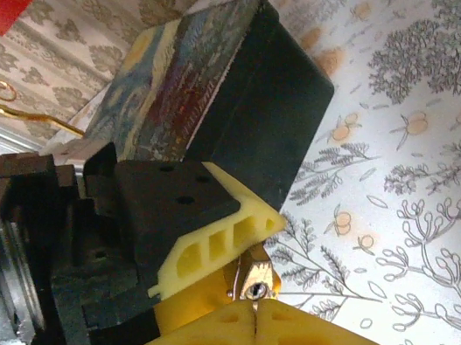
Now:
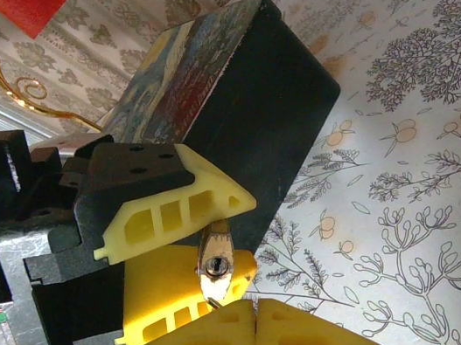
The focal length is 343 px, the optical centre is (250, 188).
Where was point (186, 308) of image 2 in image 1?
hidden
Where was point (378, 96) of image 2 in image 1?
[382, 89]
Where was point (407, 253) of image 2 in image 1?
[431, 245]
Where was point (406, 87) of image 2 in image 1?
[411, 79]
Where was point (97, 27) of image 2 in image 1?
[63, 22]
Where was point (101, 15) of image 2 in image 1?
[67, 9]
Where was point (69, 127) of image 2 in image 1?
[35, 130]
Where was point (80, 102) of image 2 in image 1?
[46, 103]
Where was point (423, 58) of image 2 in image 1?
[427, 50]
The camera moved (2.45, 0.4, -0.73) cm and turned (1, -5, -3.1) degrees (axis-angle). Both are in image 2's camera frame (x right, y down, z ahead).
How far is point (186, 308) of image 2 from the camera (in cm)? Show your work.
In image 1: hidden, so can't triangulate
Depth by eye ≈ 13.3 cm
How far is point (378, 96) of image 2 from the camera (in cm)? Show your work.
In image 1: (382, 89)
Lens distortion: small
With the camera's turn undone = (382, 89) rotated by (-1, 5, 3.1) degrees = (422, 100)
Disparity in x = 422 − 378 = 44 px
Pixels from centre = 422 − 250 = 172 px
Depth = (focal length × move right − pixels from centre × move ahead) / disparity = (343 × 2.45 − 172 × (-0.73)) / 44 = (840.35 − (-125.56)) / 44 = 965.91 / 44 = 22.0 cm
